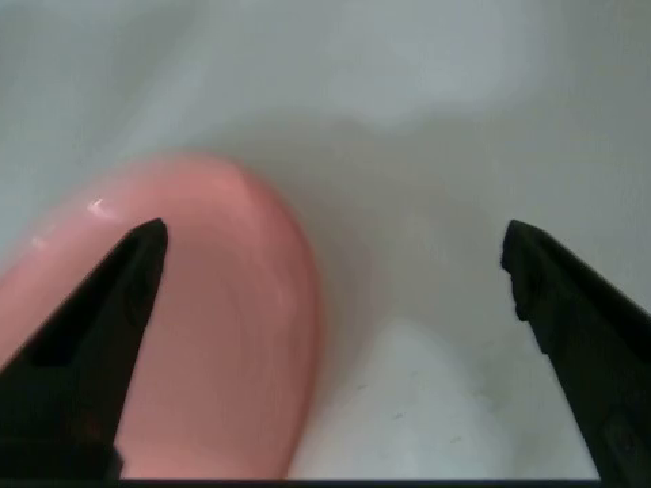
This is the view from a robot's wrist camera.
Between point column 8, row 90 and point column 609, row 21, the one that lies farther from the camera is point column 8, row 90.
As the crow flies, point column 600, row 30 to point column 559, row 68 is 23 millimetres.
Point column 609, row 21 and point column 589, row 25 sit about 7 millimetres from each other.
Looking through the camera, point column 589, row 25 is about 187 millimetres away.
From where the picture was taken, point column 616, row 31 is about 184 millimetres away.
